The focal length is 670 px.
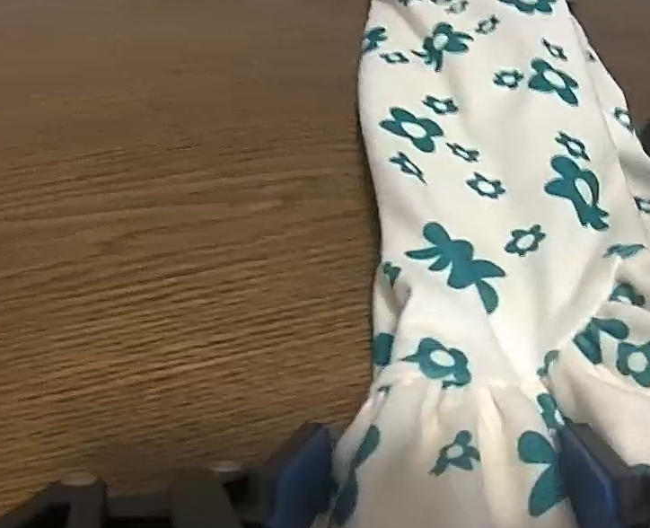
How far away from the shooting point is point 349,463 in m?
0.155

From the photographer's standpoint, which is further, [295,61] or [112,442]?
[295,61]

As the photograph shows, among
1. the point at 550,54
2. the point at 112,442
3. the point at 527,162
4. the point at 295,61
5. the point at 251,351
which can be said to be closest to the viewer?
the point at 112,442

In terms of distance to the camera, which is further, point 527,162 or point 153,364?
point 527,162

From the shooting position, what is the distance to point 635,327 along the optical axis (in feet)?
0.566

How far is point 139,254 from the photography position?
22.3 cm

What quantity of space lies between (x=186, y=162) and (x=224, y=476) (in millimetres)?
174

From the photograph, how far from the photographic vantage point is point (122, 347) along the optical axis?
0.196 m

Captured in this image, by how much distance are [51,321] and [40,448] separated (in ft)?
0.151

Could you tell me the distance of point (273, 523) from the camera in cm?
10.1

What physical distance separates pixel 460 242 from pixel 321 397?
0.068 meters

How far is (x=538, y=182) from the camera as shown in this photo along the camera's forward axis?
0.748 feet

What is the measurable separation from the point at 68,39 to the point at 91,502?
12.41 inches

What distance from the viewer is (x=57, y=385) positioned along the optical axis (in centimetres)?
18.5

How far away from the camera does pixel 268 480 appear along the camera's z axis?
0.110m

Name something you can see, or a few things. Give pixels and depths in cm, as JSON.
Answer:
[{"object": "brown table", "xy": [46, 172], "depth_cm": 25.4}, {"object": "dress", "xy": [504, 190], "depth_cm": 23.2}]

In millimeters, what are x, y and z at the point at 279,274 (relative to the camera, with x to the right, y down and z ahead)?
(-15, 3, 218)

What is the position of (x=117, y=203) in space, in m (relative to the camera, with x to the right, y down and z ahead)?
(-0.079, -0.023, 0.241)
